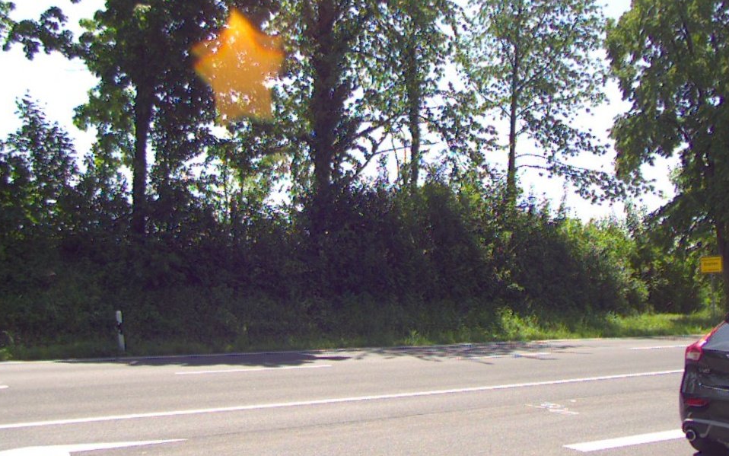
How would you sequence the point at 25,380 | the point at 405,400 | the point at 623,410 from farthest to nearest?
the point at 25,380, the point at 405,400, the point at 623,410

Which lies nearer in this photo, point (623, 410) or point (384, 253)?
point (623, 410)

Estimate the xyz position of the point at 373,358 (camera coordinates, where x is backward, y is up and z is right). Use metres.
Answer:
(-13.82, -2.32, 0.15)

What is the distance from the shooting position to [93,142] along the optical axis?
22.1m

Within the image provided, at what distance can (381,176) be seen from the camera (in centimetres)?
2723

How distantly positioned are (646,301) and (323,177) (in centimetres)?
2059

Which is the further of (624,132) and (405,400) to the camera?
(624,132)

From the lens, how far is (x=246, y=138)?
81.1ft

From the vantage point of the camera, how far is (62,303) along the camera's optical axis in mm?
17846

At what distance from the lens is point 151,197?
2119 cm

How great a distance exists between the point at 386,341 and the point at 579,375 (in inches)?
297

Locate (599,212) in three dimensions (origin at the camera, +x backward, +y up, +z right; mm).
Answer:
(-39554, 668, 11803)

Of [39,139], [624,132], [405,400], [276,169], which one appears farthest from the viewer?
[624,132]

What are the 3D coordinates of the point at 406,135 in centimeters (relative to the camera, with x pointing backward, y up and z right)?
(-2744, 318, 147)

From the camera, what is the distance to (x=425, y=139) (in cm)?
2695

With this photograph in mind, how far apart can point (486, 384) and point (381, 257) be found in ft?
46.4

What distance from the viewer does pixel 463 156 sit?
89.4 feet

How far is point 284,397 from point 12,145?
14.9 meters

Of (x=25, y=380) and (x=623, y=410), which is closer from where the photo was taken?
(x=623, y=410)

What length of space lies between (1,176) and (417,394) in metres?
14.7

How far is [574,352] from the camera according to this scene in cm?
1602

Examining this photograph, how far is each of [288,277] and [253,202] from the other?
281 cm

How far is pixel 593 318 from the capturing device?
99.2 ft
